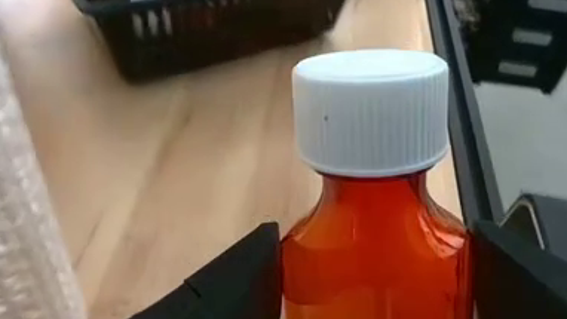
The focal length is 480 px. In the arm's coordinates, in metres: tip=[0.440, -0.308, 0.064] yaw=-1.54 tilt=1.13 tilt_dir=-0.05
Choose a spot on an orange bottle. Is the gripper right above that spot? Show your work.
Orange bottle: pixel (377, 300)
Going straight down, the gripper lands at: (381, 239)
Error right in the picture ≈ -0.003 m
Error up in the picture ≈ -0.018 m
Picture right, in the arm's axes = (cos(yaw), sin(yaw)) = (cos(-1.54), sin(-1.54)) = (0.031, -1.000)
Picture up, in the arm's axes = (-sin(yaw), cos(yaw)) = (1.000, 0.031)
Move = error right × picture right + error up × picture up = -0.003 × (0.031, -1.000) + (-0.018) × (1.000, 0.031) = (-0.018, 0.002) m
Target = tip + move = (0.440, -0.308) + (-0.018, 0.002) = (0.422, -0.306) m
Distance to move = √((-0.018)² + 0.002²) = 0.018 m
Lined up (within 0.02 m)? 0.018 < 0.02, so yes
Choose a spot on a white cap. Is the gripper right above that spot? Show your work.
White cap: pixel (370, 107)
Going straight down, the gripper lands at: (381, 239)
Error right in the picture ≈ -0.009 m
Error up in the picture ≈ 0.004 m
Picture right, in the arm's axes = (cos(yaw), sin(yaw)) = (cos(-1.54), sin(-1.54)) = (0.031, -1.000)
Picture up, in the arm's axes = (-sin(yaw), cos(yaw)) = (1.000, 0.031)
Move = error right × picture right + error up × picture up = -0.009 × (0.031, -1.000) + 0.004 × (1.000, 0.031) = (0.004, 0.009) m
Target = tip + move = (0.440, -0.308) + (0.004, 0.009) = (0.444, -0.299) m
Distance to move = √(0.004² + 0.009²) = 0.010 m
Lined up (within 0.02 m)? 0.010 < 0.02, so yes
